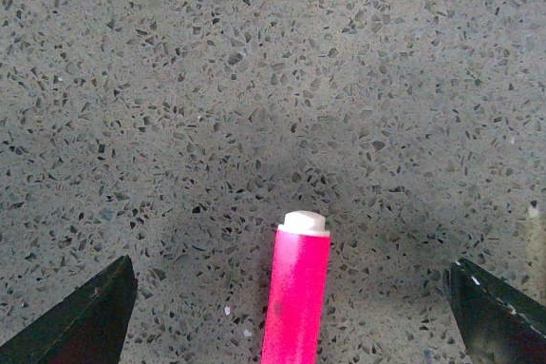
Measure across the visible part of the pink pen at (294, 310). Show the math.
Real span ≈ 1.4 cm
Edge pixels: (268, 307), (320, 313)
Span in the image = sqrt((320 - 268)^2 + (313 - 307)^2) = 52 px
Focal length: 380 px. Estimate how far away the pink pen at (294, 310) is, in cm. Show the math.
Distance from the camera = focal length * real span / span in the image = 380 * 1.4 / 52 = 10.2 cm
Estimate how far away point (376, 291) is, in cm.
11.3
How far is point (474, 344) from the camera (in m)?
0.088
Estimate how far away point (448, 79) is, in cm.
11.6
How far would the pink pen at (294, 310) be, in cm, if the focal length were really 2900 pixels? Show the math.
Distance from the camera = focal length * real span / span in the image = 2900 * 1.4 / 52 = 78.1 cm
